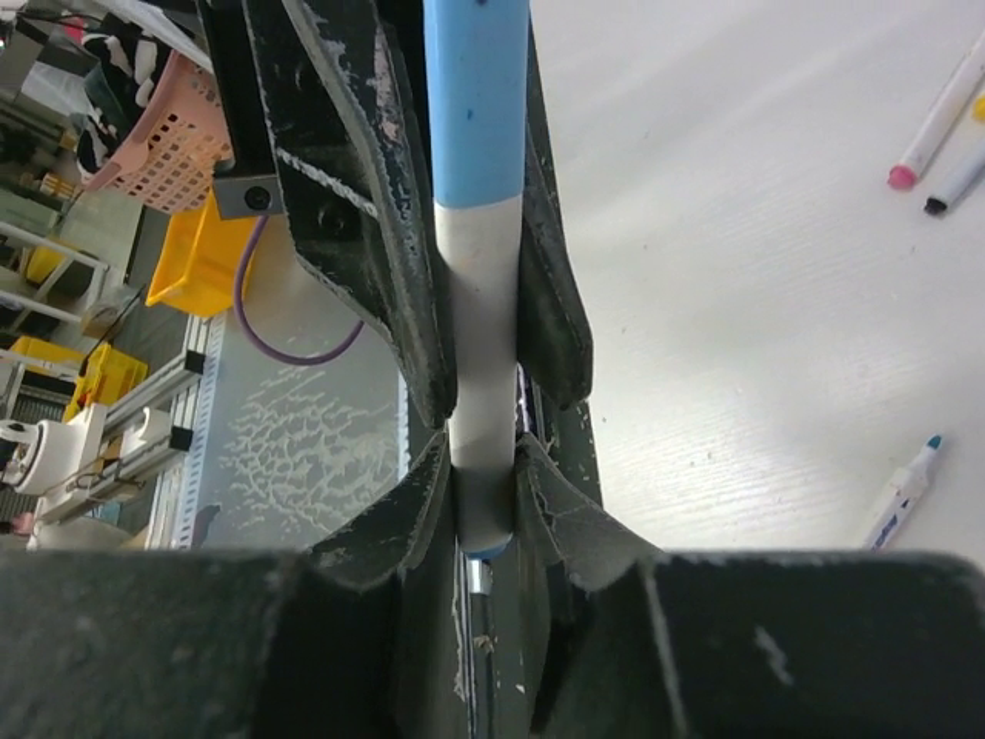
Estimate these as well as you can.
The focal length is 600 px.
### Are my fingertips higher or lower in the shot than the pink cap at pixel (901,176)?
lower

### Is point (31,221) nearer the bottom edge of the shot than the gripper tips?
no

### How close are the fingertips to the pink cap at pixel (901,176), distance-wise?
around 28.1 cm

